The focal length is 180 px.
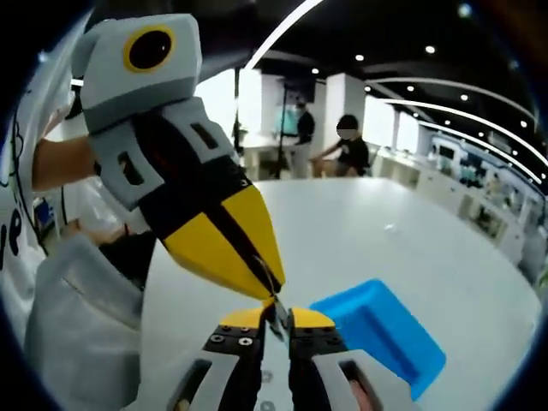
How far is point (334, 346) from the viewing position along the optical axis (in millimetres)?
62

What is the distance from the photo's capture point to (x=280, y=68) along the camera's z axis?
118.76 inches

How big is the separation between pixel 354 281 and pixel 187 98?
1.099 ft

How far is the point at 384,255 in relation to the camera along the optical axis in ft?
1.130

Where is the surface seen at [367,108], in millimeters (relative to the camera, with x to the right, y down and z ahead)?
(2244, -2707, 3462)

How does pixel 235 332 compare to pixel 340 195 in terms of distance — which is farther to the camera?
pixel 340 195

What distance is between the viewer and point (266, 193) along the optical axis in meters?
0.625

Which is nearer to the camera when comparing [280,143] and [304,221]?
[304,221]

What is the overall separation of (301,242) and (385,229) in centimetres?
25.6

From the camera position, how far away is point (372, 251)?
358mm

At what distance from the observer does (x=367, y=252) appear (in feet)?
1.173

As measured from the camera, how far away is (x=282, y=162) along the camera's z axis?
2.326 m

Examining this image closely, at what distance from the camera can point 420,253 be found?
0.342m

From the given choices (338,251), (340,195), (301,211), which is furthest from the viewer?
(340,195)

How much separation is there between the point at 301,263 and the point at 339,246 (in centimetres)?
10.6

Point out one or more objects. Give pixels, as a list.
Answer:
- tweezers (273, 300)

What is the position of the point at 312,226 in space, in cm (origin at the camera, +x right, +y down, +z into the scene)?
(8.8, 2.1, 44.5)

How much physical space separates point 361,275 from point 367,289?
3.03 inches
